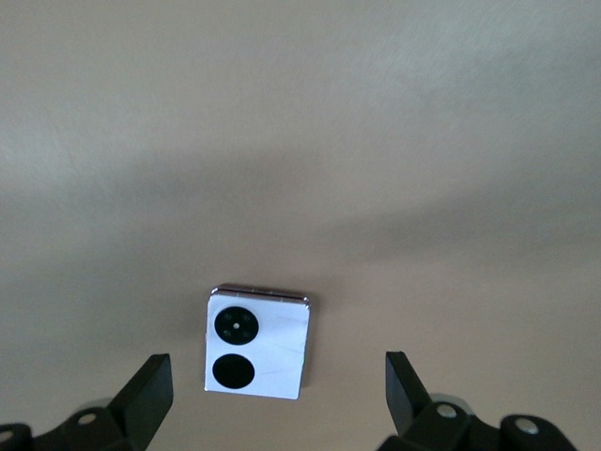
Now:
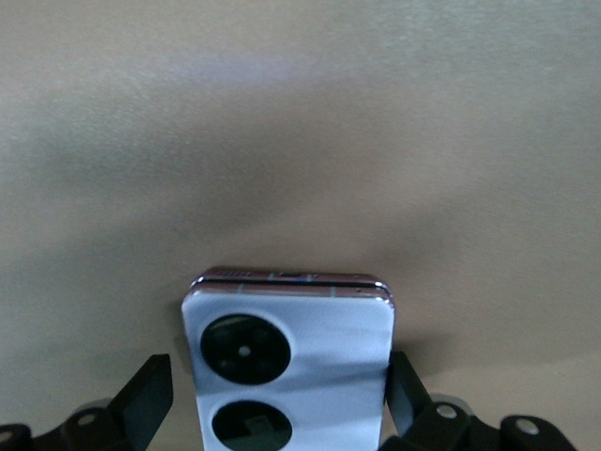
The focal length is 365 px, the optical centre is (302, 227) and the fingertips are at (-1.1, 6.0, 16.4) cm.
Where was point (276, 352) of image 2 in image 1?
[252, 327]
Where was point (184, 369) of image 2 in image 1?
[197, 341]
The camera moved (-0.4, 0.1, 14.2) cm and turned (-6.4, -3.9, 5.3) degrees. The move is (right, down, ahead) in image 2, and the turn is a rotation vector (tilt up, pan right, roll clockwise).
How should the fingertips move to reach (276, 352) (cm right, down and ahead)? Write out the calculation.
Same point in image 1: (252, 327)
Lens distortion: small
Without the rotation = (252, 327) rotated by (6.4, 3.9, -5.3) degrees = (285, 287)
Parallax in y = 287 - 352 = -65 px
Pixels from centre = 287 - 227 = 60 px
Depth = (focal length * move down - pixels from centre * move ahead) / parallax = (365 * 0.1 - 60 * 14.2) / (-65) = (36.5 - 852) / (-65) = -815.5 / (-65) = 12.5 cm
Right of the camera = (x - centre x) * depth / focal length = (276 - 302) * 12.5 / 365 = -0.9 cm
Down from the camera = (y - centre y) * depth / focal length = (352 - 227) * 12.5 / 365 = 4.3 cm
Offset = (right, down, depth) - fingertips = (-0.9, 4.3, 12.5) - (-1.1, 6.0, 16.4) = (0.2, -1.7, -3.9) cm
Between the fingers? no
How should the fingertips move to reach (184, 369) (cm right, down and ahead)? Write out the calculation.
Same point in image 1: (197, 341)
Lens distortion: small
Without the rotation = (197, 341) rotated by (6.4, 3.9, -5.3) degrees = (235, 304)
Parallax in y = 304 - 369 = -65 px
Pixels from centre = 304 - 227 = 77 px
Depth = (focal length * move down - pixels from centre * move ahead) / parallax = (365 * 0.1 - 77 * 14.2) / (-65) = (36.5 - 1093.4) / (-65) = -1056.9 / (-65) = 16.3 cm
Right of the camera = (x - centre x) * depth / focal length = (184 - 302) * 16.3 / 365 = -5.3 cm
Down from the camera = (y - centre y) * depth / focal length = (369 - 227) * 16.3 / 365 = 6.3 cm
Offset = (right, down, depth) - fingertips = (-5.3, 6.3, 16.3) - (-1.1, 6.0, 16.4) = (-4.2, 0.3, -0.1) cm
Between the fingers? maybe
